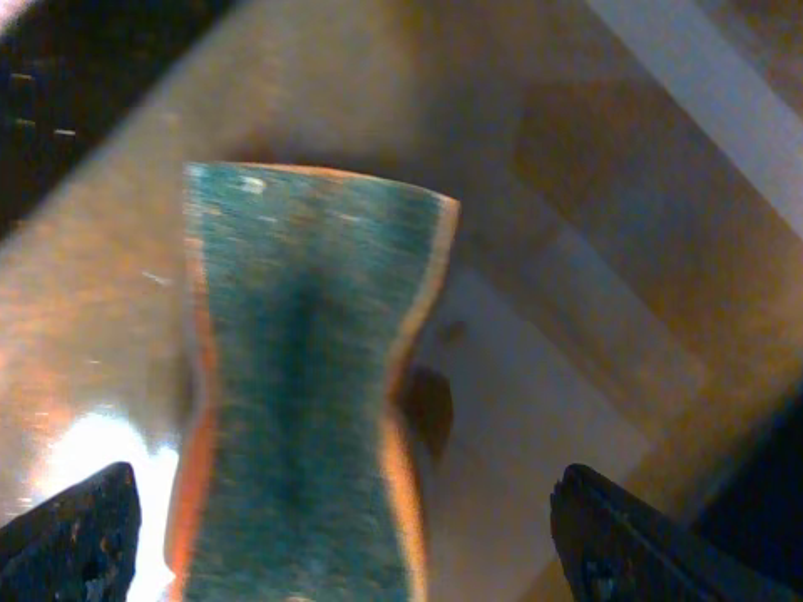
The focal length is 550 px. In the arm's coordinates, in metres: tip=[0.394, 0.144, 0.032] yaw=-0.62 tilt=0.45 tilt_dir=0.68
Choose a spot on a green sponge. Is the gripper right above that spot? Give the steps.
Green sponge: pixel (301, 385)
Spot straight below the gripper: (337, 479)
Gap right in the picture ≈ -0.007 m
Gap up in the picture ≈ 0.018 m
Picture right, in the arm's axes = (cos(yaw), sin(yaw)) = (cos(-0.62), sin(-0.62)) = (0.814, -0.581)
Picture up, in the arm's axes = (-sin(yaw), cos(yaw)) = (0.581, 0.814)
Move = gap right * picture right + gap up * picture up = -0.007 * (0.814, -0.581) + 0.018 * (0.581, 0.814) = (0.005, 0.019) m
New position = tip + move = (0.394, 0.144) + (0.005, 0.019) = (0.399, 0.163) m
Distance to move = sqrt(0.005^2 + 0.019^2) = 0.01965 m
Lined up (within 0.02 m)? 0.01965 < 0.02, so yes
